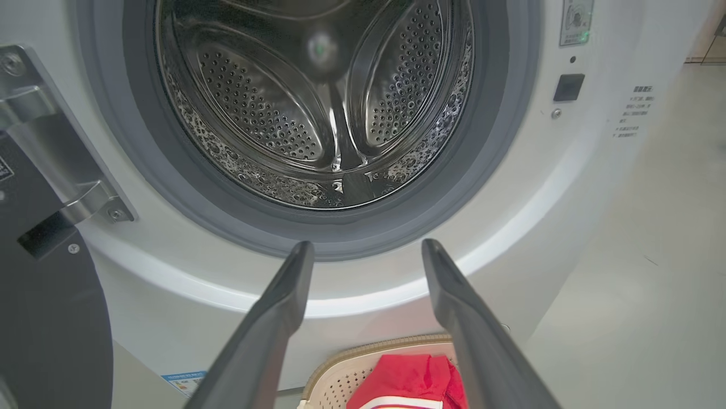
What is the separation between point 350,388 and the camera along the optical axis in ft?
1.329

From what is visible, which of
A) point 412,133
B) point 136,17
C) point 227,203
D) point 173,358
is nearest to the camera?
point 136,17

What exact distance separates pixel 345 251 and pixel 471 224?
0.437ft

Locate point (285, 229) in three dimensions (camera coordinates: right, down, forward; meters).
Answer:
(-0.078, 0.010, 0.277)

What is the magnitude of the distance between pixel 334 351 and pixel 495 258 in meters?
0.240

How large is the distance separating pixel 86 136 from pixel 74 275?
0.321ft

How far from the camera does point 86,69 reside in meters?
0.164

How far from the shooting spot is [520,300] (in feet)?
1.215

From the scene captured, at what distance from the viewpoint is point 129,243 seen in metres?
0.243

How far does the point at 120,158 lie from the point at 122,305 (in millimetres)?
168

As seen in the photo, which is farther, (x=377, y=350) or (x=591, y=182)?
(x=377, y=350)

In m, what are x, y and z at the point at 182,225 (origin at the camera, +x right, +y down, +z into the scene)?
(-0.163, 0.006, 0.245)

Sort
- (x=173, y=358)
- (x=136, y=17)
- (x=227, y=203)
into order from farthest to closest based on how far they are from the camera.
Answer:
(x=173, y=358), (x=227, y=203), (x=136, y=17)

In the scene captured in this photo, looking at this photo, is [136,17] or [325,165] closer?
[136,17]

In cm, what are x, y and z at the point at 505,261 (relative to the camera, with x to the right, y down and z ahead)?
(16.5, 5.0, 32.4)

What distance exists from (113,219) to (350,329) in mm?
274

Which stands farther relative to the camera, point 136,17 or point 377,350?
point 377,350

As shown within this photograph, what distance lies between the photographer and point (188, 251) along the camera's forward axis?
25.8 cm

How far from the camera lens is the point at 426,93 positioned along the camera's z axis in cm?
52.0

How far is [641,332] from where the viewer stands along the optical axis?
512 millimetres

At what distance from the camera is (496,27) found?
192 mm

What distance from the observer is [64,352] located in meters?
0.175

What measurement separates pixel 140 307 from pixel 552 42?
1.445 feet
